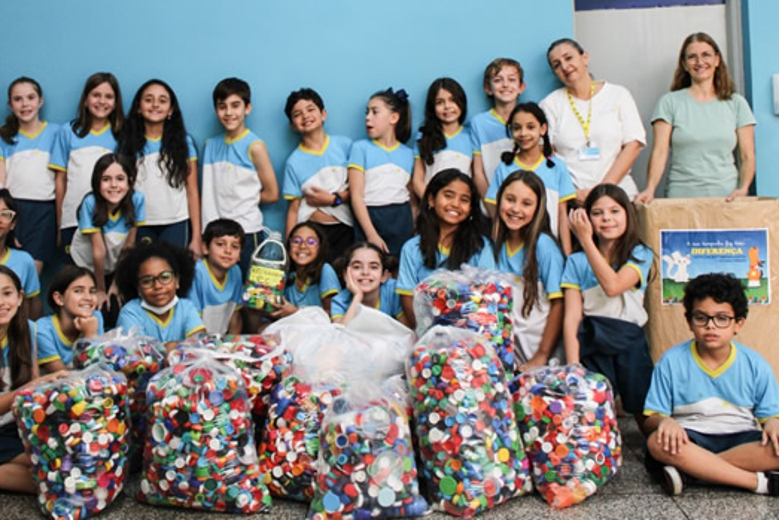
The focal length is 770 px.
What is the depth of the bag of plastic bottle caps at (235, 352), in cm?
248.4
